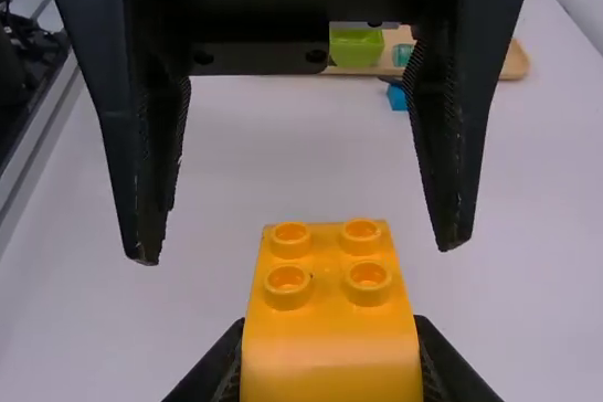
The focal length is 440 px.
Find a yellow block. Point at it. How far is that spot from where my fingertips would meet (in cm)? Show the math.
Where the fingertips would meet: at (333, 341), depth ≈ 9.5 cm
Yellow block: at (330, 355), depth ≈ 7.4 cm
Forward = object depth - fingertip depth = 7.4 - 9.5 = -2.1 cm
Right of the fingertips ≈ -0.1 cm
Down from the fingertips ≈ -0.5 cm
Total distance = √(forward² + right² + down²) = √((-2.1)² + (-0.1)² + (-0.5)²) = 2.2 cm
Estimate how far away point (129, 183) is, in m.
0.097
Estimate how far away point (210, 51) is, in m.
0.144
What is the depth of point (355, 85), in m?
0.506
